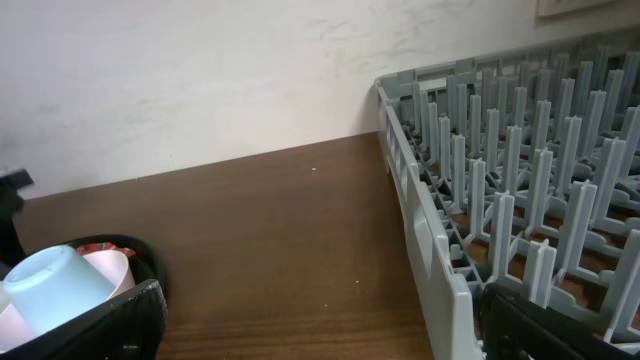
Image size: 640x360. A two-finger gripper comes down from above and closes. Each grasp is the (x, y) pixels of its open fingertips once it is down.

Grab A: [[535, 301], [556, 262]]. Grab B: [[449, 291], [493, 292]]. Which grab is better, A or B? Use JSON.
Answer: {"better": "A", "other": "misses"}

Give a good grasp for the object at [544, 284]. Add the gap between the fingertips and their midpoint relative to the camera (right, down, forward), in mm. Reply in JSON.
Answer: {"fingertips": [[489, 264], [596, 290]], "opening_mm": 58, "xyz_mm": [146, 64, 211]}

